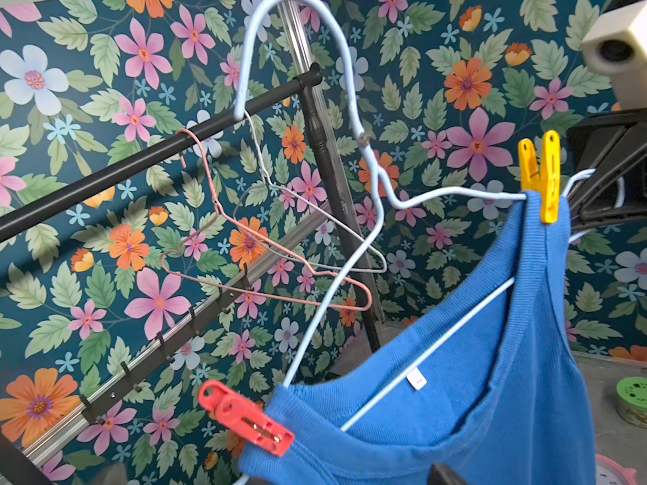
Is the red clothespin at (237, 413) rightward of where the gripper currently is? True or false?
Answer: False.
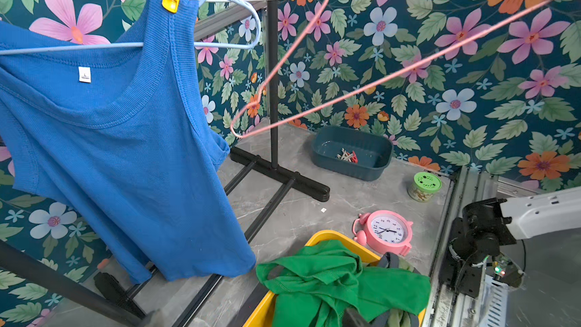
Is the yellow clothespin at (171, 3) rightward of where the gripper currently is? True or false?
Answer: False.
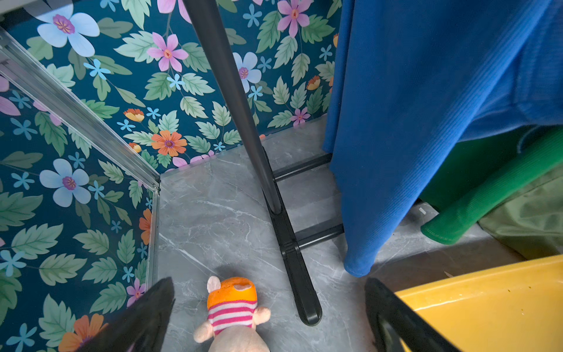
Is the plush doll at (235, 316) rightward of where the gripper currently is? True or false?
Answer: False.
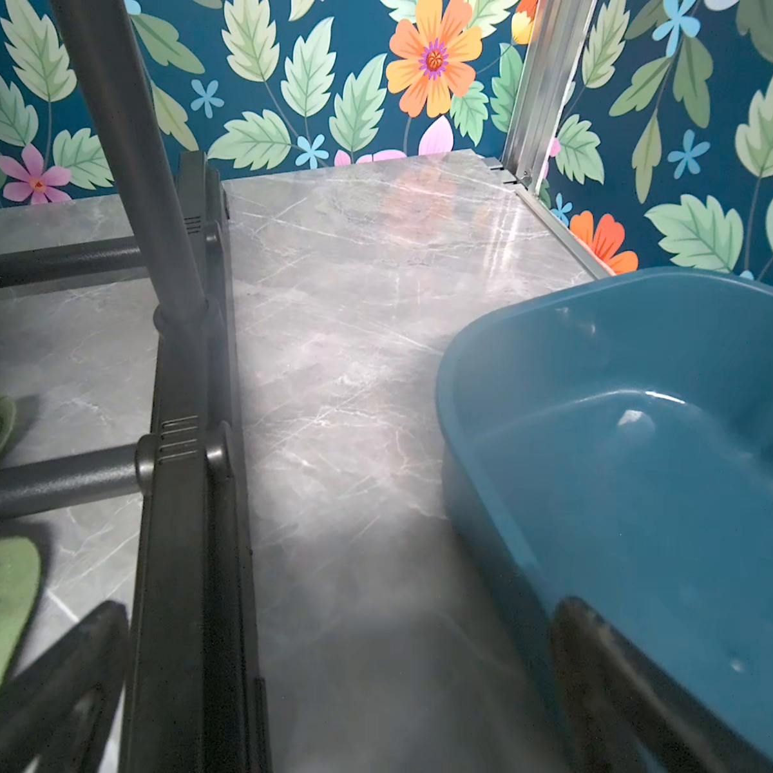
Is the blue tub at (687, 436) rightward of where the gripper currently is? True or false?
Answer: True.
